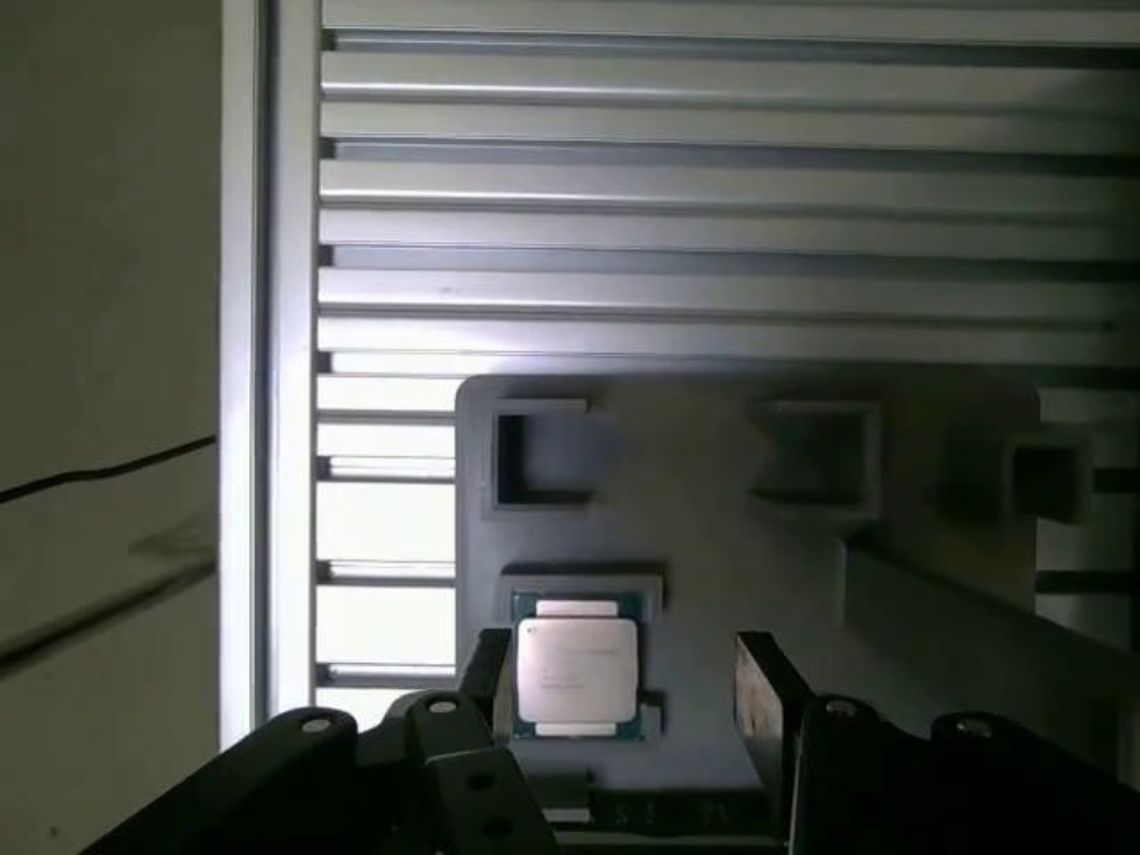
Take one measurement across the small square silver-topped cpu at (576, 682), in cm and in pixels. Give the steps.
True size ≈ 4.3 cm
Edges: (576, 617), (576, 734)
Size in pixels = 734 - 617 = 117 px
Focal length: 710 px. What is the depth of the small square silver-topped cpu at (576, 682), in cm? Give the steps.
Depth = focal length * true size / size in pixels = 710 * 4.3 / 117 = 26.1 cm
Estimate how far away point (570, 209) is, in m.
0.263
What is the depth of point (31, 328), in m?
1.072
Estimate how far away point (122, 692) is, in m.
1.099
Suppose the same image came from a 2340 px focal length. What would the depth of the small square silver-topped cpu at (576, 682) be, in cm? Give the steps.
Depth = focal length * true size / size in pixels = 2340 * 4.3 / 117 = 86.0 cm
